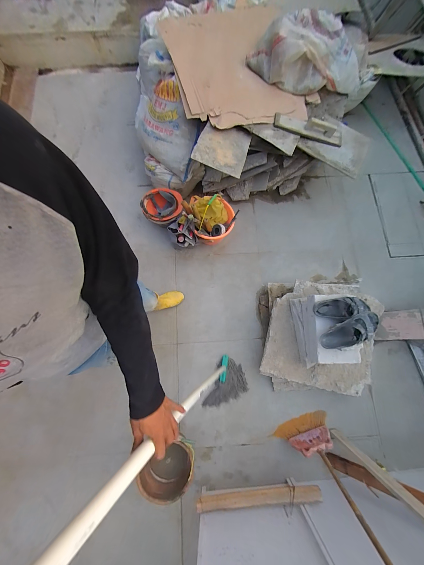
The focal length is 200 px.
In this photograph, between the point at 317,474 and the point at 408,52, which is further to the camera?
the point at 408,52

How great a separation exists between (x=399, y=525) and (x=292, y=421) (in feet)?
1.682

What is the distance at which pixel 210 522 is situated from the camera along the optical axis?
0.949 meters

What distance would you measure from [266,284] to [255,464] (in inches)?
42.58

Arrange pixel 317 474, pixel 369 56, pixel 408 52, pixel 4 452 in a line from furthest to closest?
1. pixel 408 52
2. pixel 369 56
3. pixel 4 452
4. pixel 317 474

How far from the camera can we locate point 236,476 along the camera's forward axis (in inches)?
45.00

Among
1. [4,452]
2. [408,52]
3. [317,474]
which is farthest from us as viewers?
[408,52]

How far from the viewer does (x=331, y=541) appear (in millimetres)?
791

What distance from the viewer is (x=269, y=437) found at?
115.9 centimetres

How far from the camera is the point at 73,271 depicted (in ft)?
0.760

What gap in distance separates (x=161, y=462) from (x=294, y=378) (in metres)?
0.867

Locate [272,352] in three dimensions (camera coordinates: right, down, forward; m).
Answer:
(0.343, 0.394, 1.127)

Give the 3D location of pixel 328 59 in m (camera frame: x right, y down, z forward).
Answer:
(0.657, -1.258, 1.128)

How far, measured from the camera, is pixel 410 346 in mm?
1266

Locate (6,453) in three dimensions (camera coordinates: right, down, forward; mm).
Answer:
(-1247, 1038, 1213)

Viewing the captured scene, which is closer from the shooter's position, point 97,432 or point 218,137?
point 218,137

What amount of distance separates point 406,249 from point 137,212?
1.957 metres

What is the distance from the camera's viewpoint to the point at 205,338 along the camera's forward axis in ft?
4.331

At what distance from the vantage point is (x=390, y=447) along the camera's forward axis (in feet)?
3.906

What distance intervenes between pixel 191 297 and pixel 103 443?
106.0 centimetres

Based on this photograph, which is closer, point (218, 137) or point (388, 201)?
point (218, 137)

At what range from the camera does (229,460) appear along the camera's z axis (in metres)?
1.191

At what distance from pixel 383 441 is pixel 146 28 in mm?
3040
